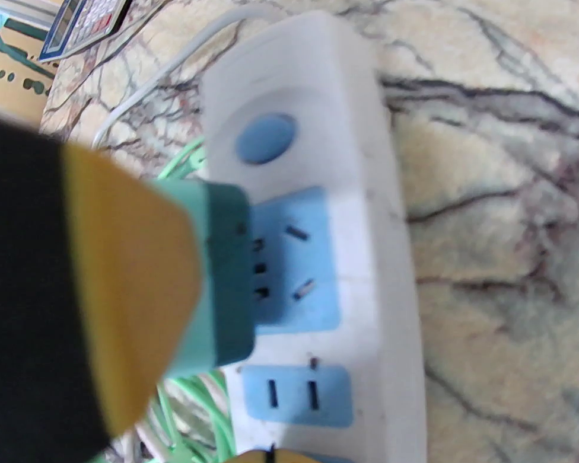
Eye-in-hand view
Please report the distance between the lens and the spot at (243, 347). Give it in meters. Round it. 0.08 meters
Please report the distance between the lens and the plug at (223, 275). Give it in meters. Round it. 0.08 meters
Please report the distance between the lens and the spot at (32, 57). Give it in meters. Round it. 0.50 meters
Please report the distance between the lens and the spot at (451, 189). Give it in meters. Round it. 0.11 meters
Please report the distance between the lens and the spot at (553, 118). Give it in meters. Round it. 0.09 meters
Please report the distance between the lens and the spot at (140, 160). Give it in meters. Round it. 0.24 meters
